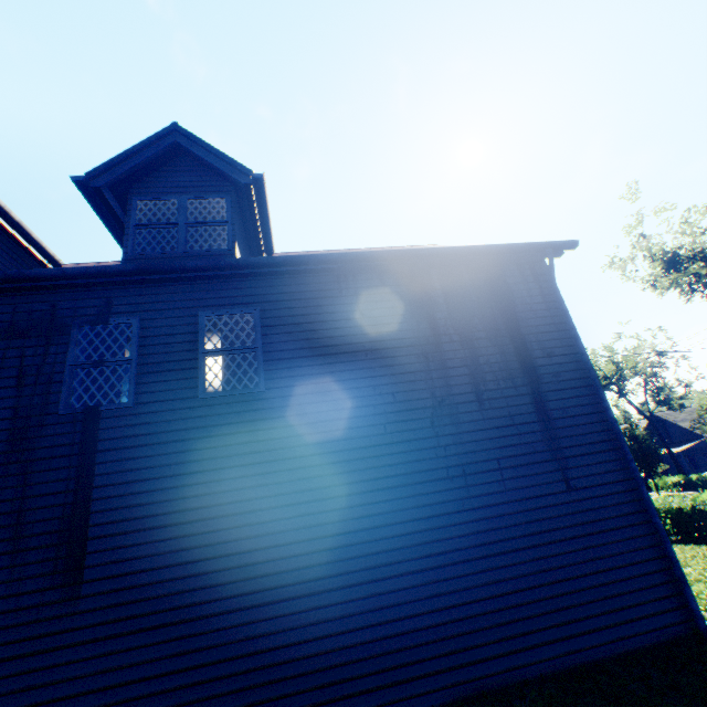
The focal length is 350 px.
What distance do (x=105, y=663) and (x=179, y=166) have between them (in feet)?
28.6

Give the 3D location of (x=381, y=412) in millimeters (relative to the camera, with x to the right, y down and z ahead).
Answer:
(474, 995, 5953)

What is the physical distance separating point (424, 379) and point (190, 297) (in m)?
4.46

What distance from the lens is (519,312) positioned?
7.10m

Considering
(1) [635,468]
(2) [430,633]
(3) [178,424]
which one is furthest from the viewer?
(1) [635,468]

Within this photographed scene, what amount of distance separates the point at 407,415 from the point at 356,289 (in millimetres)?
2593

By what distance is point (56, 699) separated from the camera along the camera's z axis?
4145mm

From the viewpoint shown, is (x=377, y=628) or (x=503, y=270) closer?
(x=377, y=628)

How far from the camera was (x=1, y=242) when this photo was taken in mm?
7613

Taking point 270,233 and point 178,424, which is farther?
point 270,233

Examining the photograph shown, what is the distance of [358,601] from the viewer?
4.87 meters

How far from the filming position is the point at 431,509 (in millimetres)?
5441

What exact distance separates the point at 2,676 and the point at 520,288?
972 centimetres

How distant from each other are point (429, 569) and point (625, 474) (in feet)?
12.5

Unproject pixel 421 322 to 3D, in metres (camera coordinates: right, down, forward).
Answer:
(1.30, -0.60, 6.74)

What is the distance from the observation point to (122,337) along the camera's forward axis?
6250 mm

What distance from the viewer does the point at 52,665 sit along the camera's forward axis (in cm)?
425

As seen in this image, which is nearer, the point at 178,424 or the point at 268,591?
the point at 268,591

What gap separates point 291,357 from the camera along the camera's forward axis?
6.16 m

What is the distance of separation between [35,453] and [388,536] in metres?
5.27

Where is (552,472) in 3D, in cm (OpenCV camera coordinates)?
(332, 198, 589)

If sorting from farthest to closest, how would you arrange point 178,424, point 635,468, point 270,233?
point 270,233 → point 635,468 → point 178,424

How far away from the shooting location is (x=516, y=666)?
15.7 ft
